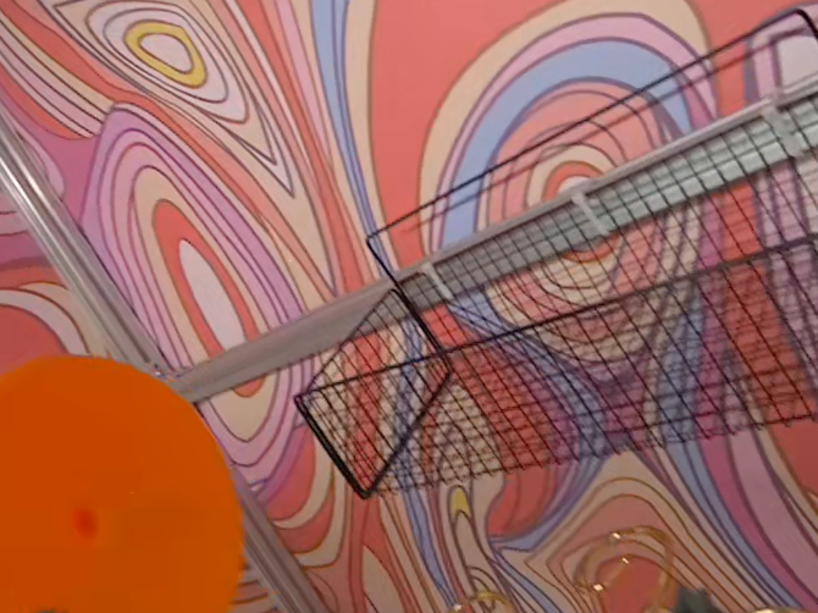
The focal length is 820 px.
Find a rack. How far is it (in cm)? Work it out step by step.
Location: (676, 296)
Edges: (528, 146), (675, 441)
Size in pixels = sqrt((675 - 528)**2 + (441 - 146)**2) = 330 px
Real size ~ 25.2 cm
Depth = focal length * real size / size in pixels = 820 * 25.2 / 330 = 62.6 cm
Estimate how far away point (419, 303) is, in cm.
68.9
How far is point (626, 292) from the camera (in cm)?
62.0
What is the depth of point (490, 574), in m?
0.838
